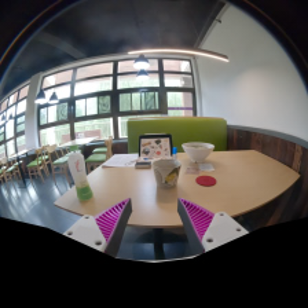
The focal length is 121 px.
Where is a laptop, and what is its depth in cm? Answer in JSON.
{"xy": [156, 145], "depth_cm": 86.1}
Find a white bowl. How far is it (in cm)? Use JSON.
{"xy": [198, 151], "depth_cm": 60.4}
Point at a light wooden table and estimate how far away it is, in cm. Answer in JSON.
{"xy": [241, 176], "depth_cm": 41.9}
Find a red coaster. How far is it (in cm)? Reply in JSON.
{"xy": [207, 180], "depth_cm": 43.0}
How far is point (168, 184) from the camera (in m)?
0.41
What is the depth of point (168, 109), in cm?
318.2
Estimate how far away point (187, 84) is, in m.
3.06
